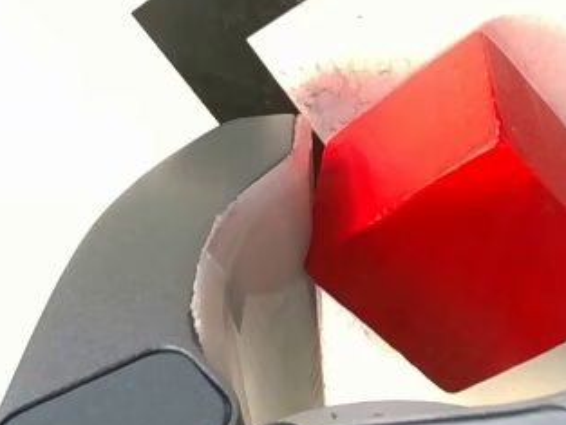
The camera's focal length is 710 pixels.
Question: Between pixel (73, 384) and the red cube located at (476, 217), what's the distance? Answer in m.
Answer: about 0.063 m

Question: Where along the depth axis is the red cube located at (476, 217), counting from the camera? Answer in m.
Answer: about 0.107 m

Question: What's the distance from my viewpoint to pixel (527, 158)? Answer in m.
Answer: about 0.104 m

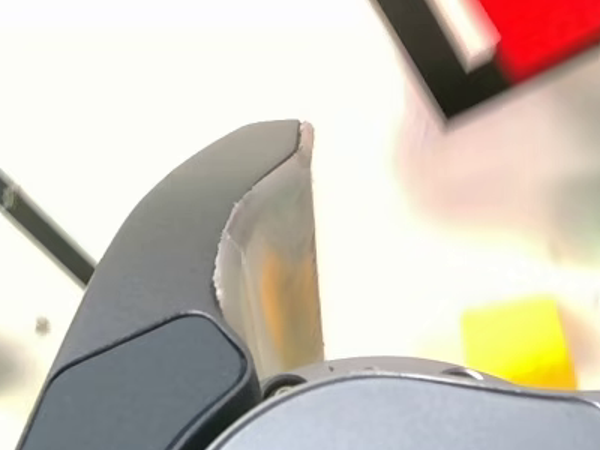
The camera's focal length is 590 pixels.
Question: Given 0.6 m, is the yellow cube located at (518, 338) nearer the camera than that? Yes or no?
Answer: yes

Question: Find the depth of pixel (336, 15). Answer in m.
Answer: about 0.194 m

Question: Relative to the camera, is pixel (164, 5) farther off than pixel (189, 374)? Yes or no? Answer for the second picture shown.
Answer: yes

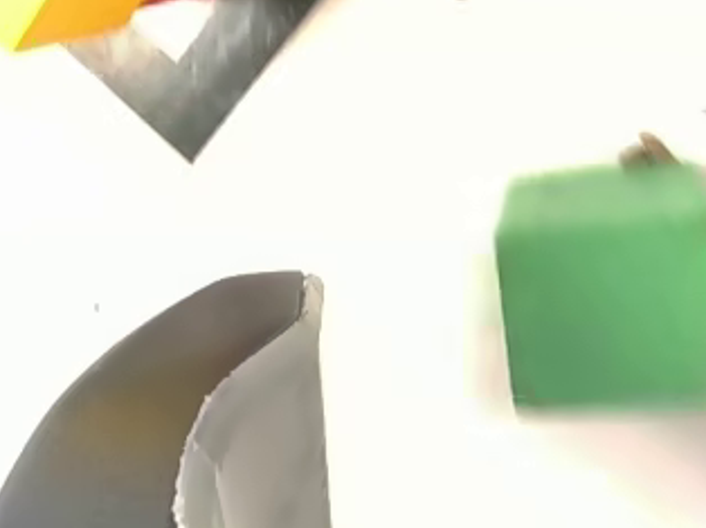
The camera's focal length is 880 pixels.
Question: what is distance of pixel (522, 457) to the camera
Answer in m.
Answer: about 0.230 m

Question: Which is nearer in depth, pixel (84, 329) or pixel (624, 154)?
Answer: pixel (624, 154)

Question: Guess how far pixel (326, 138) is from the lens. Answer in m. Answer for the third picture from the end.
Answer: about 0.161 m

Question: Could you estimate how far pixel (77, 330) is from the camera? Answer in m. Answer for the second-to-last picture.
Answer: about 0.076 m

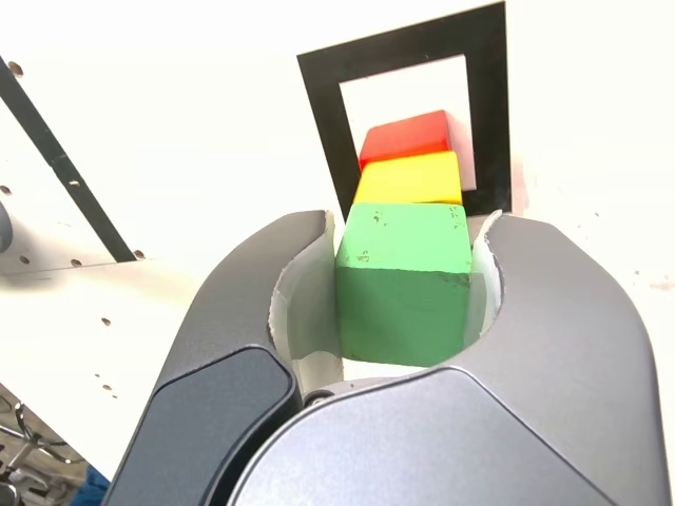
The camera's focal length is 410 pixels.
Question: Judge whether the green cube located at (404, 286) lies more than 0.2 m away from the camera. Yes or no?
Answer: no

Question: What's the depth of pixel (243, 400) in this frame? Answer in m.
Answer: about 0.065 m

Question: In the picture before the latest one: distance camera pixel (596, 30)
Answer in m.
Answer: about 0.193 m

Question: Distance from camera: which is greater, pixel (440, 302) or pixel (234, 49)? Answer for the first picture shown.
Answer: pixel (234, 49)

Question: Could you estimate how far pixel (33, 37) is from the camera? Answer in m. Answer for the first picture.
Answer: about 0.160 m

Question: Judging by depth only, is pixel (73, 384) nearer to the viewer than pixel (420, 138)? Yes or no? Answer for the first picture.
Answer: yes

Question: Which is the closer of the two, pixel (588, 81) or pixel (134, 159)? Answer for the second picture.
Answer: pixel (588, 81)

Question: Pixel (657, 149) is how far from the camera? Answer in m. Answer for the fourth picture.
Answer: about 0.198 m

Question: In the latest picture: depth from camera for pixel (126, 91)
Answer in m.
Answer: about 0.233 m

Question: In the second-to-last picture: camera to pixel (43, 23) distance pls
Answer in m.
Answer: about 0.138 m

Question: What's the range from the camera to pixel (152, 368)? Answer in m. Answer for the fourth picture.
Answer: about 0.403 m

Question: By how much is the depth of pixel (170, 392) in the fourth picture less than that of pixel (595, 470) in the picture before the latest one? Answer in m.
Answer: 0.159 m

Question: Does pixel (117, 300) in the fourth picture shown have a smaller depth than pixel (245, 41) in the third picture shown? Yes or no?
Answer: no

